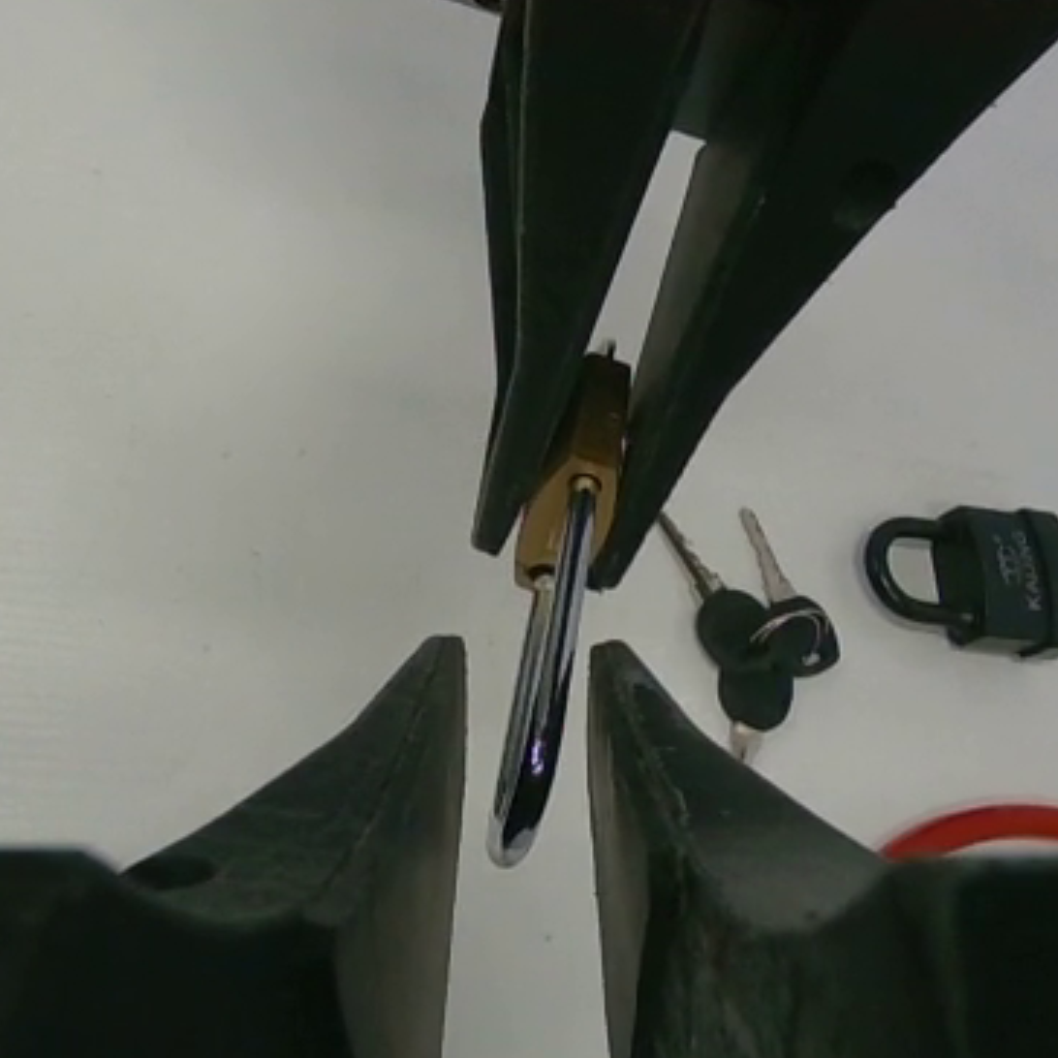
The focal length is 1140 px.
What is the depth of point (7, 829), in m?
0.28
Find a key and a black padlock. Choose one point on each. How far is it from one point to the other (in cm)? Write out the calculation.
Key: at (800, 637), depth ≈ 38.5 cm
Black padlock: at (1007, 574), depth ≈ 41.9 cm
Difference across the image ≈ 8.7 cm
Depth difference = 41.9 - 38.5 = 3.4 cm
Distance = √(difference across the image² + depth difference²) = √(8.7² + 3.4²) = 9.3 cm
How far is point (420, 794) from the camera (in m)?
0.09
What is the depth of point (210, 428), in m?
0.34
